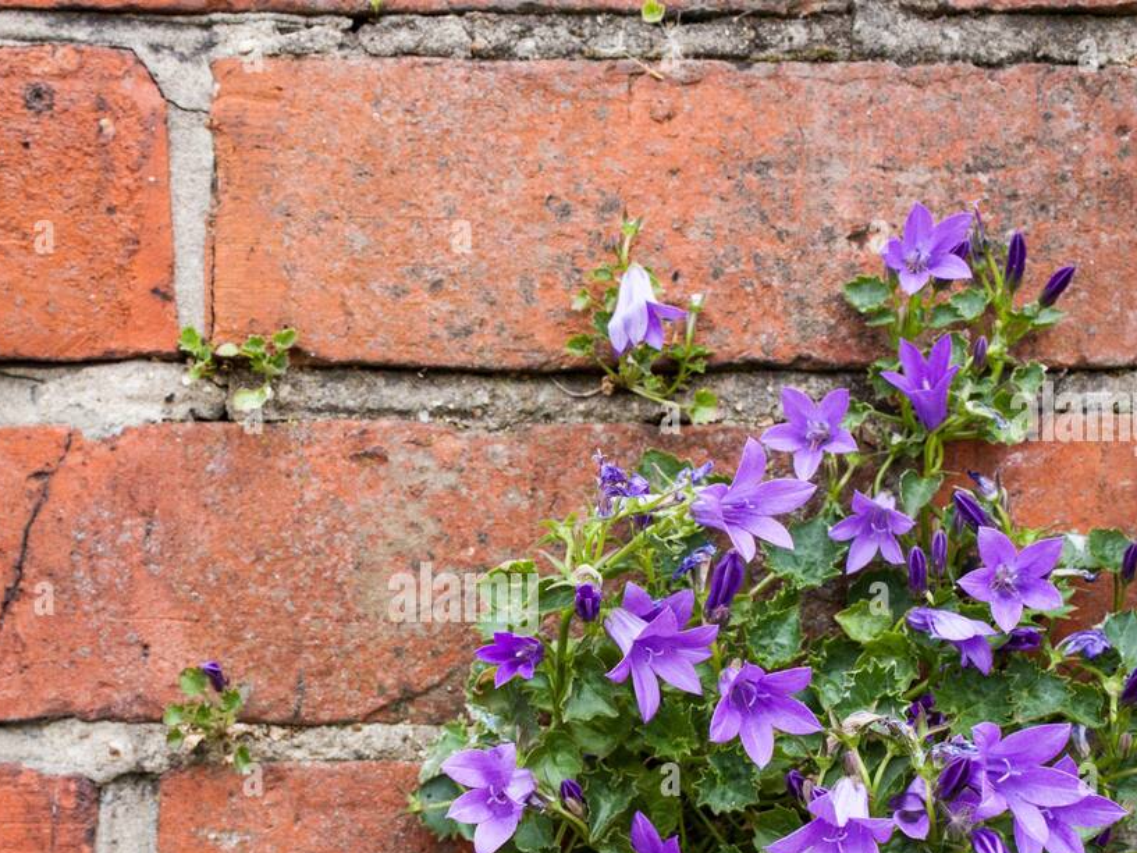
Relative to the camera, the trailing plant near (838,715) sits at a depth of 0.387 m.
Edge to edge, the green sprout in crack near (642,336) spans 0.028 m.
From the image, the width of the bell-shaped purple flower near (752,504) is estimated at 0.025 m.
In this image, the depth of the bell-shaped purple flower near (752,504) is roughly 0.386 m.
